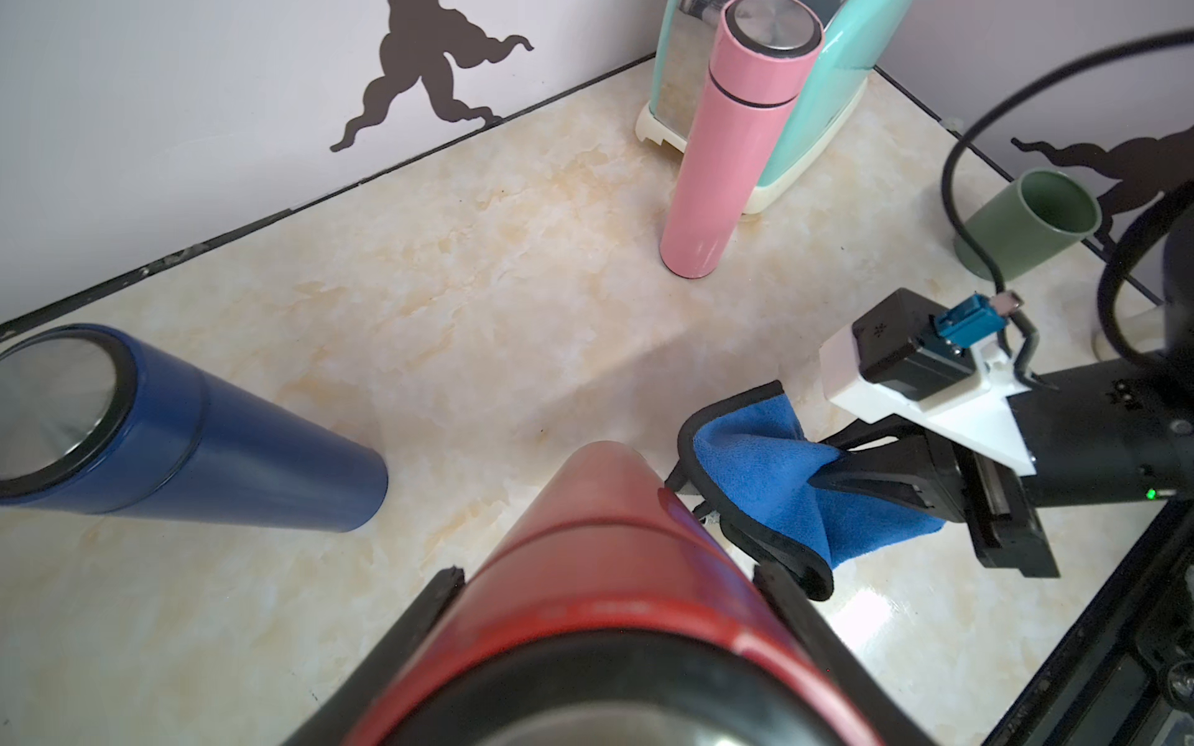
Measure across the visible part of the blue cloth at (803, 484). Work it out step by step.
Real size ≈ 12.6 cm
Edges: (719, 417), (880, 546)
Size in the image = sqrt((880 - 719)^2 + (546 - 417)^2) = 206 px
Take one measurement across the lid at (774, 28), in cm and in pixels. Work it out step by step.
Real size ≈ 5.5 cm
Edges: (729, 28), (819, 28)
Size in the image = 819 - 729 = 90 px
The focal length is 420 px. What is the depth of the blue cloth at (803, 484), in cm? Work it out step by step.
Depth = focal length * real size / size in the image = 420 * 12.6 / 206 = 25.7 cm
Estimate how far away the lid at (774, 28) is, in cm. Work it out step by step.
Depth = focal length * real size / size in the image = 420 * 5.5 / 90 = 25.7 cm
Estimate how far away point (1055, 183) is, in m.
0.407
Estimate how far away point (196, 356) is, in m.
0.378
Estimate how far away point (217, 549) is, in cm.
32.4
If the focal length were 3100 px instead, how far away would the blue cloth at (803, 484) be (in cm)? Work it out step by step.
Depth = focal length * real size / size in the image = 3100 * 12.6 / 206 = 189.6 cm
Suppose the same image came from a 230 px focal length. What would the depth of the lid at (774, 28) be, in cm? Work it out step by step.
Depth = focal length * real size / size in the image = 230 * 5.5 / 90 = 14.1 cm
